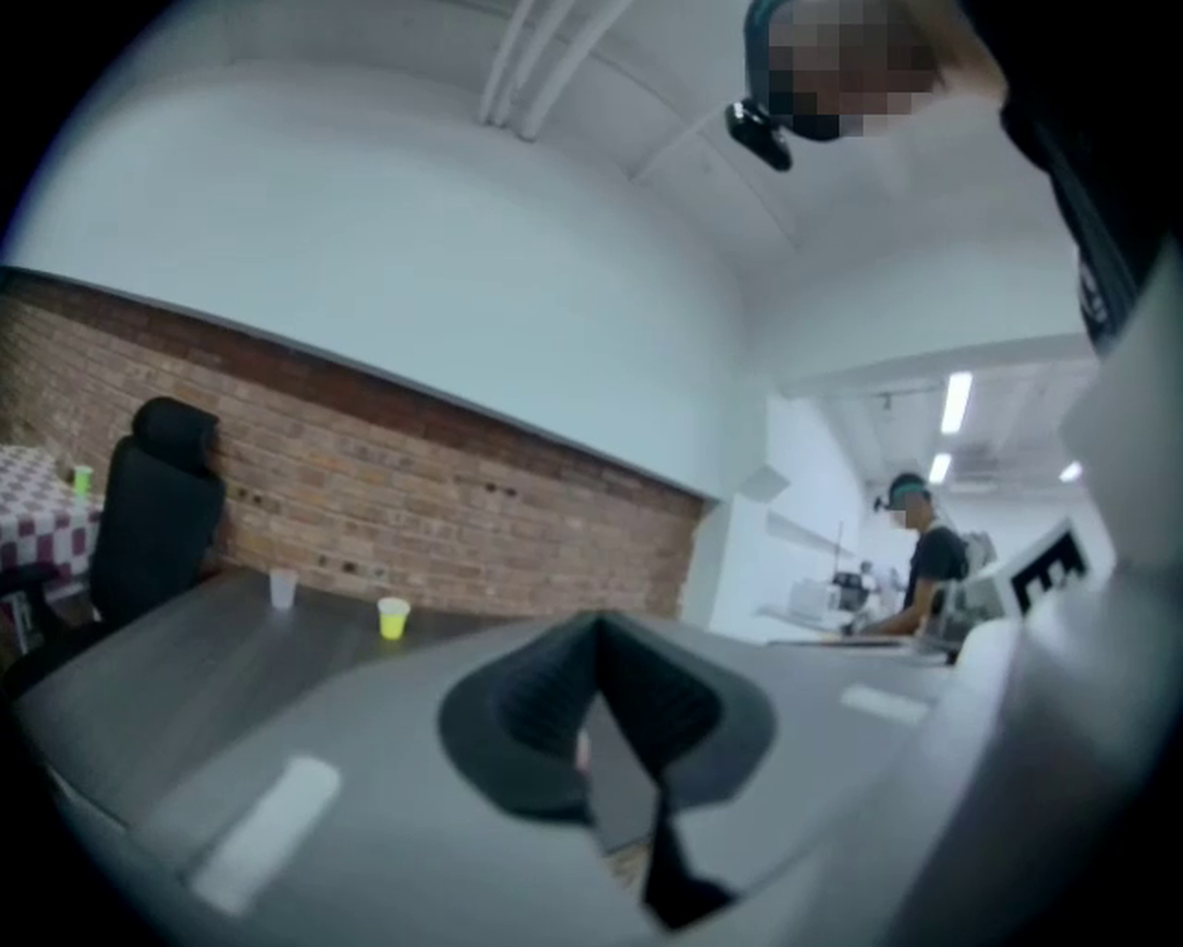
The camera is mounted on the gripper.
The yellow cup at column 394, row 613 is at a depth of 21.4 inches.
